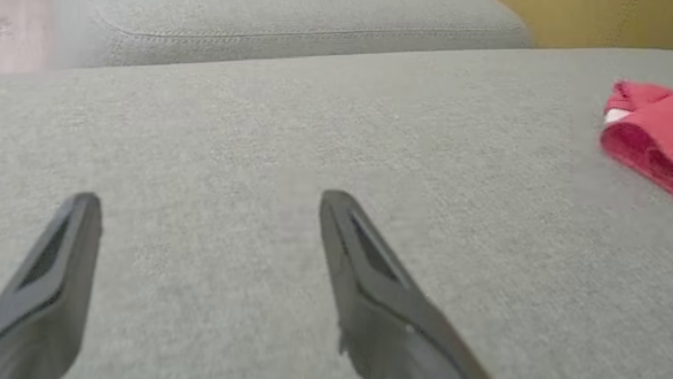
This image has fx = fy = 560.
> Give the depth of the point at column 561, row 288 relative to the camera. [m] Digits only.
0.229
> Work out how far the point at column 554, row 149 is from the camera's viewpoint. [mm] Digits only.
320
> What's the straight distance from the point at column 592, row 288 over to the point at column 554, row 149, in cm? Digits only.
10.6
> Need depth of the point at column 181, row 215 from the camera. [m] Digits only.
0.216
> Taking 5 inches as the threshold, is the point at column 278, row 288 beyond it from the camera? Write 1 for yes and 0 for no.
1
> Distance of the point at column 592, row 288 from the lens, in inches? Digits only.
9.2
